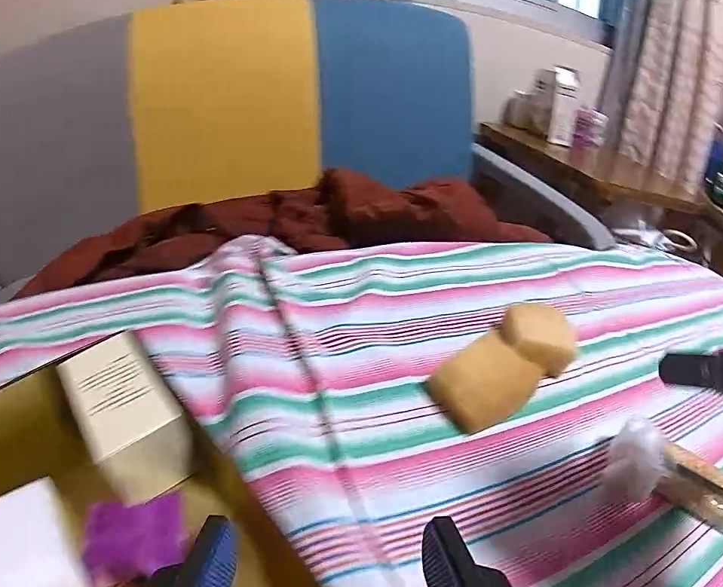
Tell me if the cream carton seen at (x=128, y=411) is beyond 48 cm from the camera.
No.
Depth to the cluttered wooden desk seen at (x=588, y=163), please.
111.0 cm.
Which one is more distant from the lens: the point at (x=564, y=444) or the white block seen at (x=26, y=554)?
The point at (x=564, y=444) is the farther one.
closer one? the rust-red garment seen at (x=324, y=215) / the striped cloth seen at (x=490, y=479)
The striped cloth, by the look of it.
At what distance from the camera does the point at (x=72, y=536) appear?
19.7 cm.
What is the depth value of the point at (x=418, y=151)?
100.9 cm, roughly.
